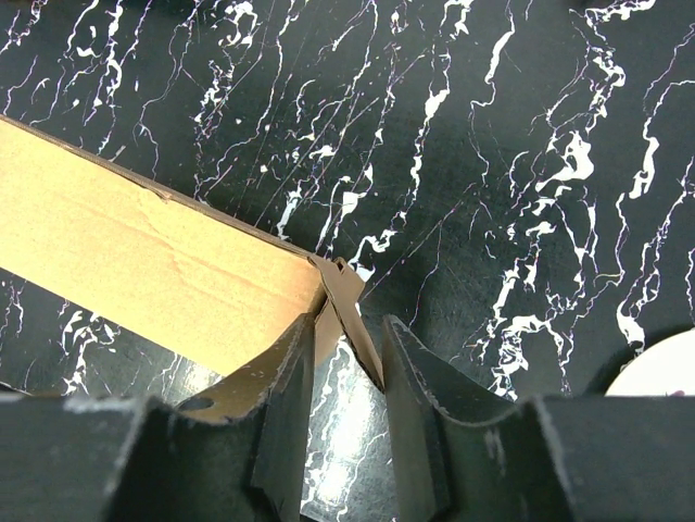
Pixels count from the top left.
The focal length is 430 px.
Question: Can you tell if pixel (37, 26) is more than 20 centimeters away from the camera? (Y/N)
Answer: Y.

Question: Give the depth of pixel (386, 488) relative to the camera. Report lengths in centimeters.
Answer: 33.9 centimeters.

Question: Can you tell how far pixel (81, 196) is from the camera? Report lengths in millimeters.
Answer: 182 millimeters.

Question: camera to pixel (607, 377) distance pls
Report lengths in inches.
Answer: 13.0 inches.

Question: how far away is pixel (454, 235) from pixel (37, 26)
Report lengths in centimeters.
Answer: 42.5 centimeters.

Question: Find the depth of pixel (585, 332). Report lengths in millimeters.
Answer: 333 millimeters.

